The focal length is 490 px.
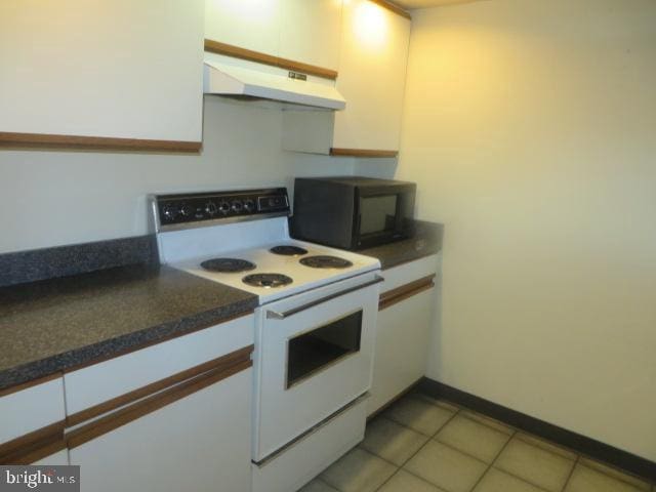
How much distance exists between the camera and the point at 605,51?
2.07 meters

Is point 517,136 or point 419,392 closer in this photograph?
point 517,136

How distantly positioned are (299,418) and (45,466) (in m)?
0.91

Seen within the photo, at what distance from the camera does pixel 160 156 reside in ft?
6.15

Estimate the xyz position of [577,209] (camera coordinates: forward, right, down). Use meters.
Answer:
(2.21, 1.13, -0.16)

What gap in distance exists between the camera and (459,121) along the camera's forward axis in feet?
8.20

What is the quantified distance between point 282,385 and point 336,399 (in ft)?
1.25

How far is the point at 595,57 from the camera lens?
2.09 m

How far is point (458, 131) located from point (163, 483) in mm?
2031

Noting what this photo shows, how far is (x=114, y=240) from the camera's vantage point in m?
1.77

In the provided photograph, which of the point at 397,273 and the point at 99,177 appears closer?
the point at 99,177

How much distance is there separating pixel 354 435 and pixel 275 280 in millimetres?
915

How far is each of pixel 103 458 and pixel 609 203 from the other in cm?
213

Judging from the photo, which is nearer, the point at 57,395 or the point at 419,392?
the point at 57,395

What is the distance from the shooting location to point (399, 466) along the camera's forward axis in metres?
2.18

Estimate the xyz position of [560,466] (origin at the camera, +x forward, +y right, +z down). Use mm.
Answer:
(2256, 1069, 1017)

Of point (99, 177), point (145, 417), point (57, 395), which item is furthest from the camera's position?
point (99, 177)

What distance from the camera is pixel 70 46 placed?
1.26 meters

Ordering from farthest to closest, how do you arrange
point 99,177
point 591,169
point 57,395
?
1. point 591,169
2. point 99,177
3. point 57,395

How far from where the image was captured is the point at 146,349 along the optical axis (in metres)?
1.27

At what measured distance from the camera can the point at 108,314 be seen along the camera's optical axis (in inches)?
52.8

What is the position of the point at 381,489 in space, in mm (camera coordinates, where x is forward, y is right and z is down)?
(2031, 223, 1009)

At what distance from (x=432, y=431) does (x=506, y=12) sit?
6.75 feet
